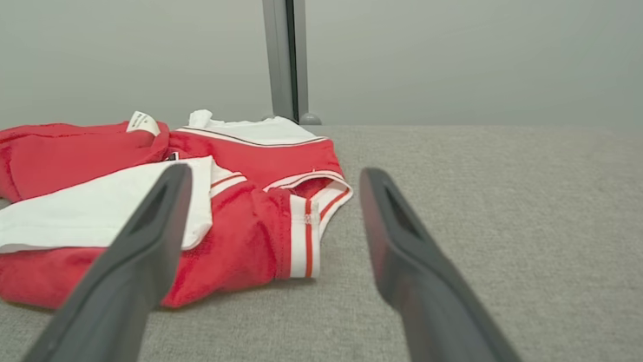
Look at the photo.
What's the length of the vector from pixel (4, 253) to the garment at (57, 151)? (Unit: centimeters) Return JSON.

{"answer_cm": 13.0}

Estimate how far from the lens pixel (138, 88) is. (Unit: centimeters) Return JSON.

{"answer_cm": 72.5}

Is pixel (507, 243) set back farther from the camera than the garment at (57, 151)? Return JSON.

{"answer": false}

I need the depth offset of pixel (550, 253) relative to pixel (331, 308), please. (Unit: centimeters) Return JSON.

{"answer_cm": 3.7}

